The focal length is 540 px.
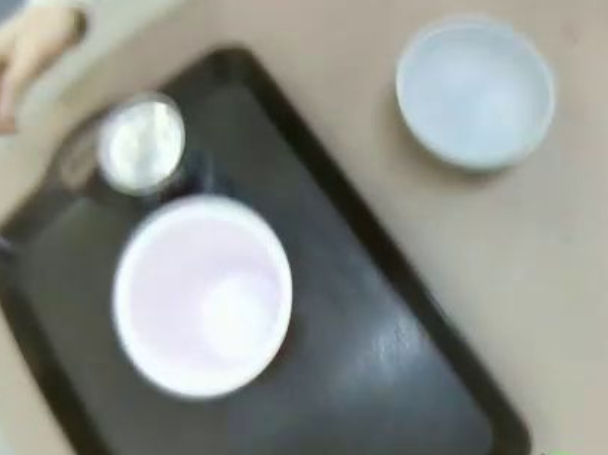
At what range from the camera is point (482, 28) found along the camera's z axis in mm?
367

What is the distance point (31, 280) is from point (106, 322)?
0.08m

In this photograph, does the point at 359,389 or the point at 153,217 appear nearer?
the point at 359,389

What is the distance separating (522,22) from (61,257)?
0.43 m

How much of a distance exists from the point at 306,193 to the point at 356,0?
0.18 m

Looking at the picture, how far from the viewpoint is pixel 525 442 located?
0.32m

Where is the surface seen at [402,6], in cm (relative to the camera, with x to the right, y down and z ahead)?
(7.9, -19.0, 42.9)

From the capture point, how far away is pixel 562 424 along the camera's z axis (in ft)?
1.12

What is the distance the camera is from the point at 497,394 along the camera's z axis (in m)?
0.33

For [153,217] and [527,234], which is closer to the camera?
[527,234]

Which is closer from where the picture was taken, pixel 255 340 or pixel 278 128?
pixel 255 340

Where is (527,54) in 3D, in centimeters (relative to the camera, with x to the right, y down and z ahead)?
(16.0, -13.1, 35.8)

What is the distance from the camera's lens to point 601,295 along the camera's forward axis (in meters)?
0.36

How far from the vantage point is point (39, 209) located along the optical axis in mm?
412

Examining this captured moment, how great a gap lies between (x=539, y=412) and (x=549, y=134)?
217 mm

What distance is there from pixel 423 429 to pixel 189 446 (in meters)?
0.17

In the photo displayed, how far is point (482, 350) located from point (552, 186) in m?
0.14

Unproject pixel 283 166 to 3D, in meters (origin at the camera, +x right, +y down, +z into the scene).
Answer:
(-0.016, -0.046, 0.406)

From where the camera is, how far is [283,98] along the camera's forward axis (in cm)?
39.2

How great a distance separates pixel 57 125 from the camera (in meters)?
0.45

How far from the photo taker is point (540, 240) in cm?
37.4
